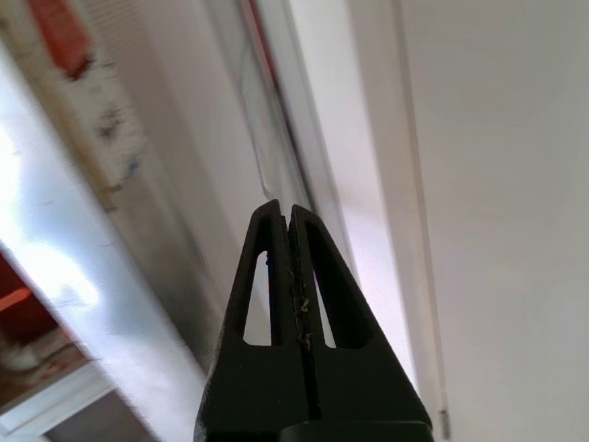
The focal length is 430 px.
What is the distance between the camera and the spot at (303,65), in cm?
About 64.5 centimetres.

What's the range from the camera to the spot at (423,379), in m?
Its depth is about 0.839 metres.

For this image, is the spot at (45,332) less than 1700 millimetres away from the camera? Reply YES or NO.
YES

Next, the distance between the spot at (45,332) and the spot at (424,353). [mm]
I get 677 millimetres.

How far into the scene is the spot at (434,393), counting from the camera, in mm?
The depth is 855 millimetres.

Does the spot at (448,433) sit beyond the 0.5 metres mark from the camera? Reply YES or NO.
YES

